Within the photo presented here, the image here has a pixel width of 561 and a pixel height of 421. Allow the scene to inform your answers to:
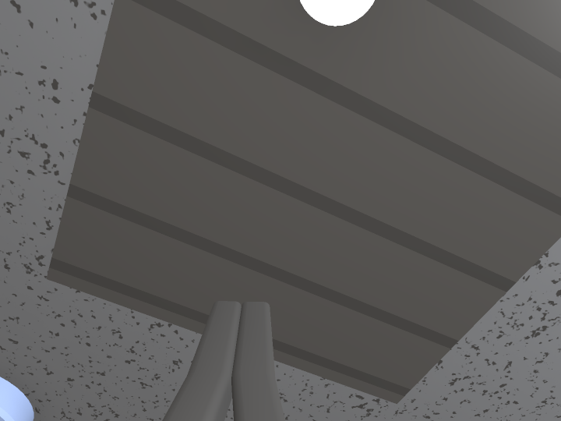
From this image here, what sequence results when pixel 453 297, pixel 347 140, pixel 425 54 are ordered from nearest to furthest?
pixel 425 54
pixel 347 140
pixel 453 297

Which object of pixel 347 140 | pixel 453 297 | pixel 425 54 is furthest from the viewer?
pixel 453 297

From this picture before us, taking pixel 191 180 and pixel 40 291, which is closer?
pixel 191 180

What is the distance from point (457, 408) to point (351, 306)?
13.5cm

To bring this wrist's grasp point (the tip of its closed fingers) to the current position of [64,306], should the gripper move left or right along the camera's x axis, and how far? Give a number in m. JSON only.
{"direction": "left", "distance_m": 0.134}

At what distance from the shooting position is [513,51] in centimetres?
18.5

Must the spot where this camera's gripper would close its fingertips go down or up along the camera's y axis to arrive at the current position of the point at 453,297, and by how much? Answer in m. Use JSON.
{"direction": "down", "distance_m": 0.027}

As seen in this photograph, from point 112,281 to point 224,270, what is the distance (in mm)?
73

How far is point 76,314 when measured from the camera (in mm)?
273

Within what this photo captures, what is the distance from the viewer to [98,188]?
0.739 feet

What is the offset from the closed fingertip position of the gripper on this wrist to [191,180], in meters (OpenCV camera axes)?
(-0.039, -0.044, 0.115)

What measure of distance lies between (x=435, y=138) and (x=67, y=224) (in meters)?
0.211

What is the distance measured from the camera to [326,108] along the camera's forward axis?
0.200 m

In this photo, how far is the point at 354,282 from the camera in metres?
0.252

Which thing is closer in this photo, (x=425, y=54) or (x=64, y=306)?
(x=425, y=54)

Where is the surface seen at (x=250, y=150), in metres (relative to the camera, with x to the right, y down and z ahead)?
(-0.016, -0.031, 0.212)

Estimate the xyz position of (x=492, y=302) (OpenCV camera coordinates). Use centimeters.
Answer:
(13.4, 5.8, 25.6)

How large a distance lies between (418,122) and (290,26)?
0.077 metres

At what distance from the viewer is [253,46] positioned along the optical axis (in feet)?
0.614

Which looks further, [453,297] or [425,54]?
[453,297]

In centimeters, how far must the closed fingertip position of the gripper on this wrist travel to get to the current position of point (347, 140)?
12.8

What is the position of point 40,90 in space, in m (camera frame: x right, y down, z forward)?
(-0.119, -0.060, 0.201)

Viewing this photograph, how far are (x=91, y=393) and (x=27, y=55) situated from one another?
246 millimetres

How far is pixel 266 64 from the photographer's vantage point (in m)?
0.191

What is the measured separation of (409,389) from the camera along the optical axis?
29.8cm

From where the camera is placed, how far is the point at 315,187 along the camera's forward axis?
221mm
